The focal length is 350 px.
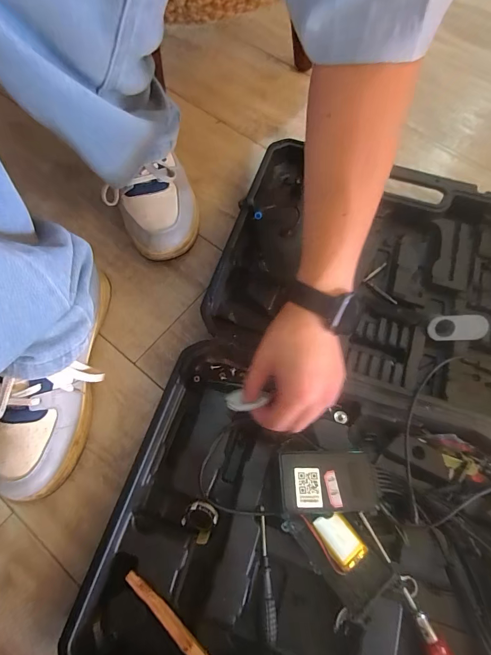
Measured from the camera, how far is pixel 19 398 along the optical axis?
35.1 cm

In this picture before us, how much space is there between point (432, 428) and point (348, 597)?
0.191 meters

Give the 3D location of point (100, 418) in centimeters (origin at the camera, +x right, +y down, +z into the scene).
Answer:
(-17.4, 10.9, 41.9)

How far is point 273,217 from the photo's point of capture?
46.9cm

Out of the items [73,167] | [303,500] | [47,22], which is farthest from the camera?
[73,167]

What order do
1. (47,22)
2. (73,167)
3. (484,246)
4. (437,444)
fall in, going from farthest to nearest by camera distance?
(73,167) > (484,246) > (437,444) > (47,22)

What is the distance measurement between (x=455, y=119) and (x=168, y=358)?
0.636 metres

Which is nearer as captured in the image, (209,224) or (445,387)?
(445,387)

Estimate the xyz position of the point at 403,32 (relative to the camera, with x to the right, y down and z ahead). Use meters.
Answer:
(0.111, -0.207, 0.246)

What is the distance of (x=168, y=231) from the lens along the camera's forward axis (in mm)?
465

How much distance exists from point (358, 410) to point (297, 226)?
241 mm

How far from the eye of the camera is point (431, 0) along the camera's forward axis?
23.4cm

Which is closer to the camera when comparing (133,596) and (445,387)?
(133,596)

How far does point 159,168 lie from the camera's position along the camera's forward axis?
1.560 feet

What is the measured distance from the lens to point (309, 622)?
34.2 cm

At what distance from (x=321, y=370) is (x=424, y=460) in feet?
0.585

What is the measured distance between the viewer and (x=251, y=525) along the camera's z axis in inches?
13.97

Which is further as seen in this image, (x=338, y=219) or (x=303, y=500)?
(x=303, y=500)

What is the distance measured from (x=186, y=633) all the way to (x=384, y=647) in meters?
0.181

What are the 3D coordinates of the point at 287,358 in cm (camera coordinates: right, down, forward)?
(3.8, 2.8, 32.0)

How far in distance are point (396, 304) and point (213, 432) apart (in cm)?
28.0

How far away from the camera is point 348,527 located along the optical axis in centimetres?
34.4

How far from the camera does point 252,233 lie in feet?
1.567
